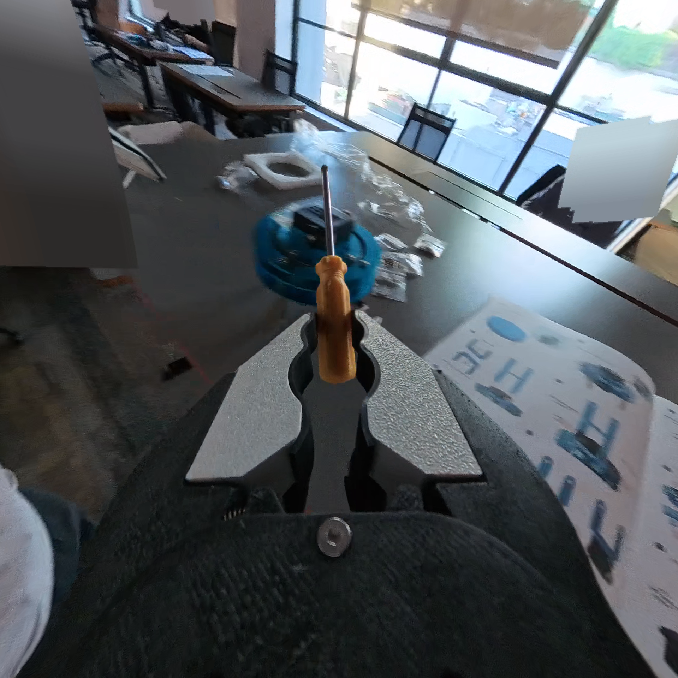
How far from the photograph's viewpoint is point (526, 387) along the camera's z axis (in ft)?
0.94

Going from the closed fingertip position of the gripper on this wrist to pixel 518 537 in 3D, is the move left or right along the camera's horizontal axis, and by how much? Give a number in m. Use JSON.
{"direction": "right", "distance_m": 0.035}

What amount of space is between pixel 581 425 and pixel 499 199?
1.965 feet

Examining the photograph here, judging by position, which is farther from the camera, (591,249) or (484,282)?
(591,249)

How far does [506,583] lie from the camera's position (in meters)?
0.04

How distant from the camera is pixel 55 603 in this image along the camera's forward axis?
0.39m

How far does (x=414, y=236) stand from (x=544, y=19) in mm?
3587

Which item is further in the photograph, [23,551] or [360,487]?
[23,551]

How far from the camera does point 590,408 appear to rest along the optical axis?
27.5 cm

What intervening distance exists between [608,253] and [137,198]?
33.32 inches

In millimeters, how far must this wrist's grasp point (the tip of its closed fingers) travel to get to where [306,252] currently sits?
117

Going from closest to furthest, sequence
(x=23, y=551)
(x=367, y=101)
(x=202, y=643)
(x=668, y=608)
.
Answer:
(x=202, y=643) < (x=668, y=608) < (x=23, y=551) < (x=367, y=101)

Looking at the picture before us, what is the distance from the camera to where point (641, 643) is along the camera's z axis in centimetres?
17.5

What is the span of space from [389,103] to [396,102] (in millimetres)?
107

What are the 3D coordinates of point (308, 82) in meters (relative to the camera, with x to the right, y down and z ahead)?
(-0.463, -3.838, 4.261)

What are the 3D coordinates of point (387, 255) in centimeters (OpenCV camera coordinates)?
(6.9, -11.7, 40.2)

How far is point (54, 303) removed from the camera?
1.62 metres

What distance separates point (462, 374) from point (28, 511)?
0.56 m

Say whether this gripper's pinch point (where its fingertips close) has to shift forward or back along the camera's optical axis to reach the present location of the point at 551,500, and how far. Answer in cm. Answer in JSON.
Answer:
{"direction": "back", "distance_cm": 9.4}

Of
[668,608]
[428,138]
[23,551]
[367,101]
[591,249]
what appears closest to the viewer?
[668,608]

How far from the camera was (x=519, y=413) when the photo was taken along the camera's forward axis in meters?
0.26

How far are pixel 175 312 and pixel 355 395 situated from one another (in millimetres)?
192

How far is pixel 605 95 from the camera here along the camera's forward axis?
93.90 inches

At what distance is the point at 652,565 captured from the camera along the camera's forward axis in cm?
20.5

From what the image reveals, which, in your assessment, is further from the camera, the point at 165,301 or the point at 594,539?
the point at 165,301

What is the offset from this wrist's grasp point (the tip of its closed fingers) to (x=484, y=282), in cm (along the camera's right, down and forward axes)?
(21.6, -7.0, 26.6)

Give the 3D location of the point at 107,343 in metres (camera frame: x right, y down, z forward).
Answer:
(-1.242, 0.026, 1.528)
